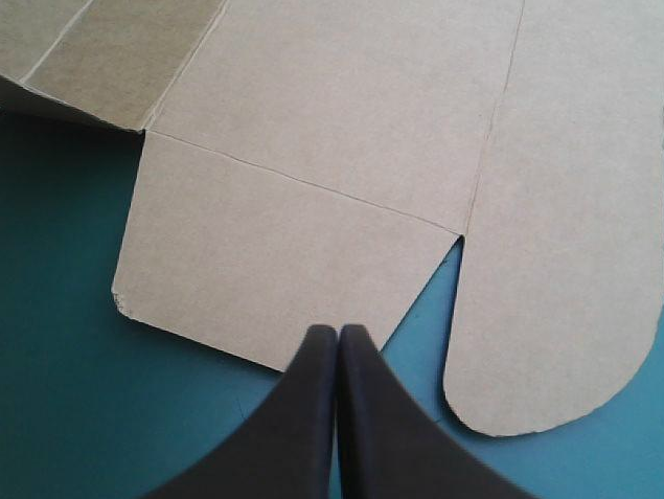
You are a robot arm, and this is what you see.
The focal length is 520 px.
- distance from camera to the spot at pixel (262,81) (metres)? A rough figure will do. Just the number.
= 0.31
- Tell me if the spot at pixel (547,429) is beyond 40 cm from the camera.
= no
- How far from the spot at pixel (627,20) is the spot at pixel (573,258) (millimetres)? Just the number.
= 188
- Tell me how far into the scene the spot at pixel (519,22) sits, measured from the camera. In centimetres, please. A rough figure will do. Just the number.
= 34
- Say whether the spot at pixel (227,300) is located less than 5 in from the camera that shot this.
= no
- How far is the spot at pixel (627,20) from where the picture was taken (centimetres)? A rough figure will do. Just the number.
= 34
